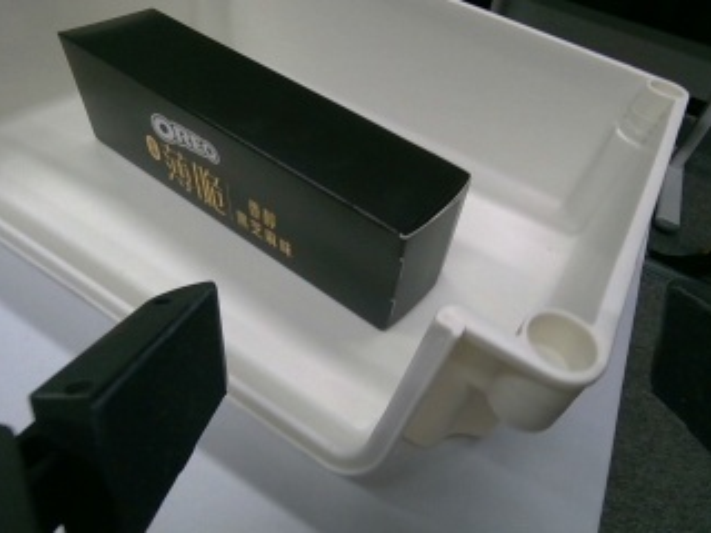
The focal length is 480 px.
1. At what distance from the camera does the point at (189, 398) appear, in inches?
3.2 in.
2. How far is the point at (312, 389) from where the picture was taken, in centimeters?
It's about 17.6 cm away.
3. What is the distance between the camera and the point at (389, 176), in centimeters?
About 17.4 cm.
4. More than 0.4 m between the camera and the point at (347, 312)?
no
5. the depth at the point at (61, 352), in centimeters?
Roughly 17.7 cm from the viewpoint.
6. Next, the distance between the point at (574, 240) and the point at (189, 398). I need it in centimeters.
It comes to 22.4 cm.
